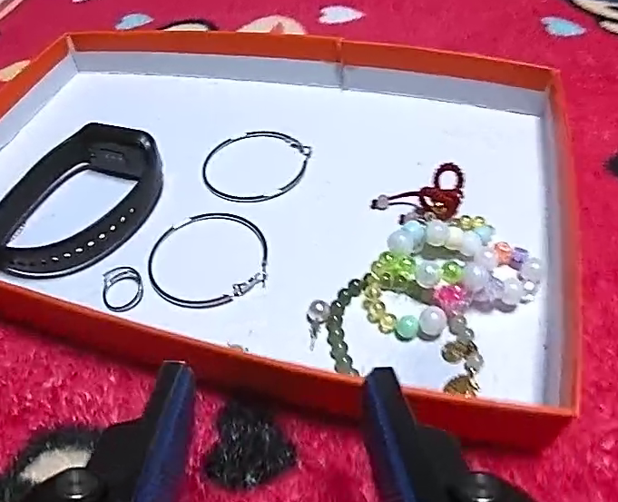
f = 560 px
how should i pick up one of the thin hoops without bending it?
pinch it gently on the rim and lift it straight up without squeezing the hoop flat.
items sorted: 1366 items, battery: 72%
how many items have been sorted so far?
1366 items have been sorted so far.
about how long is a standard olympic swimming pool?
an olympic swimming pool is 50 meters long.
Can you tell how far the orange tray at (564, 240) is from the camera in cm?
19.6 centimeters from the camera.
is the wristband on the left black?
yes, it's black.
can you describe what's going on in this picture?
a shallow box with a white inside sits on a fuzzy, patterned red blanket. it holds a black wristband, two big hoops, a small ring and a bunch of beaded jewelry, with two dark gripper fingers at the bottom edge.
